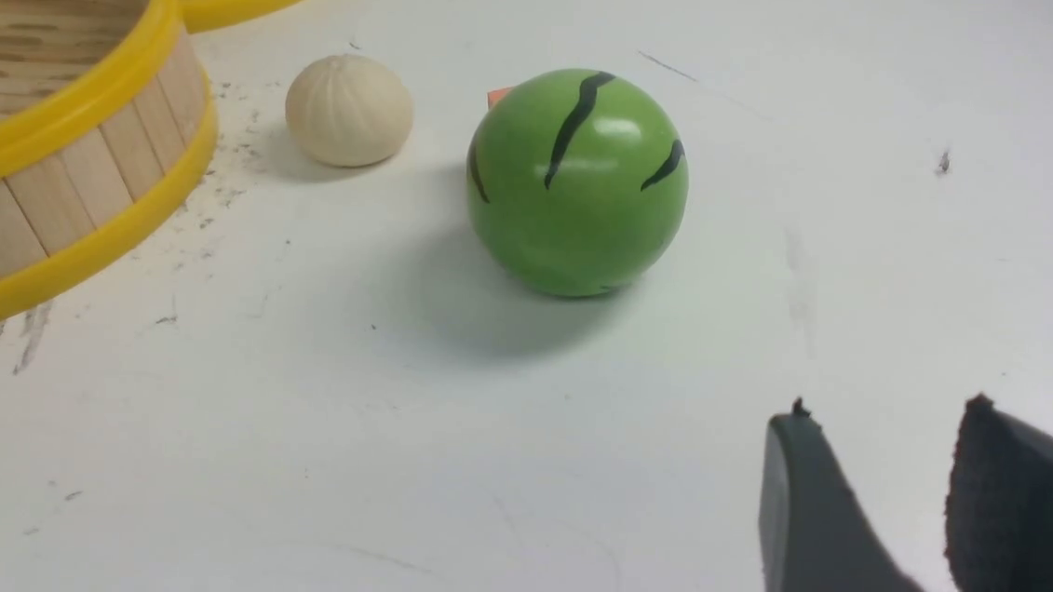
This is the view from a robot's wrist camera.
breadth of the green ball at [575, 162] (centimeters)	7.3
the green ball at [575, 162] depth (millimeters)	255
